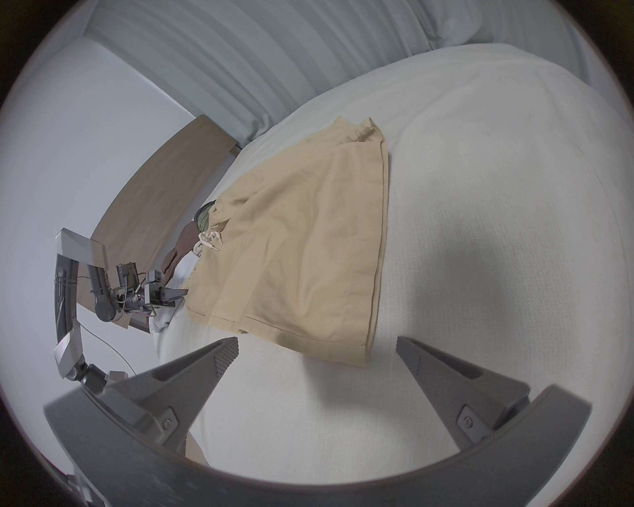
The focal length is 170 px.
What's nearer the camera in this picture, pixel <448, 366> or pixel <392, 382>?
pixel <448, 366>
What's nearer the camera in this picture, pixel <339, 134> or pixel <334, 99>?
pixel <339, 134>
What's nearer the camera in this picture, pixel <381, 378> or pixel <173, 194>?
pixel <381, 378>
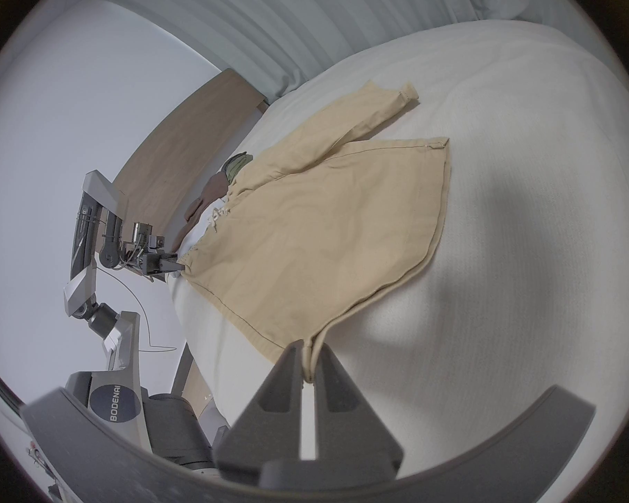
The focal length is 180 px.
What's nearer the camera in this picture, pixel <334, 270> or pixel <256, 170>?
pixel <334, 270>
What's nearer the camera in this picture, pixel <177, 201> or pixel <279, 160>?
pixel <279, 160>
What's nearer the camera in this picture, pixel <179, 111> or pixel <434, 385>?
pixel <434, 385>
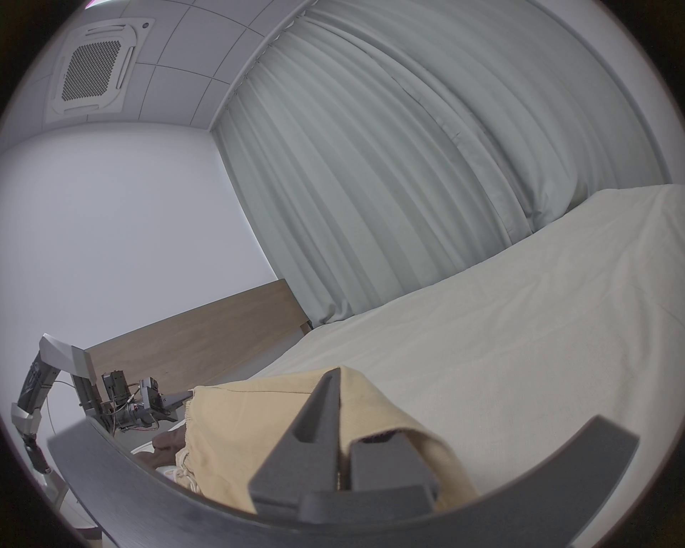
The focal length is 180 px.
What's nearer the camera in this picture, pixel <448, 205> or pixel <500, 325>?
pixel <500, 325>
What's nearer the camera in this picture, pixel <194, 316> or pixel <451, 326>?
pixel <451, 326>
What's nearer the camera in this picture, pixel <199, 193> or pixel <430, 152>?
pixel <430, 152>
